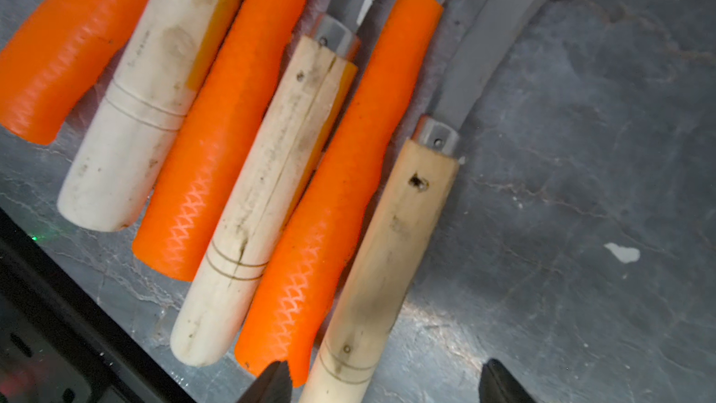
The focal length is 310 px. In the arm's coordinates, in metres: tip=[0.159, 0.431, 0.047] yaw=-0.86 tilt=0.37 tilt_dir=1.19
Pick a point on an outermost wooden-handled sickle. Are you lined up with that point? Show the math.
Outermost wooden-handled sickle: at (377, 271)
Going straight down, the gripper lands at: (402, 319)
Error right in the picture ≈ -0.006 m
Error up in the picture ≈ 0.027 m
Picture right, in the arm's axes = (cos(yaw), sin(yaw)) = (cos(-0.86), sin(-0.86)) = (0.652, -0.758)
Picture up, in the arm's axes = (-sin(yaw), cos(yaw)) = (0.758, 0.652)
Move = error right × picture right + error up × picture up = -0.006 × (0.652, -0.758) + 0.027 × (0.758, 0.652) = (0.017, 0.022) m
New position = tip + move = (0.159, 0.431) + (0.017, 0.022) = (0.176, 0.453) m
Length of the move = √(0.017² + 0.022²) = 0.028 m
Lined up (within 0.02 m)? 0.028 ≥ 0.02, so no
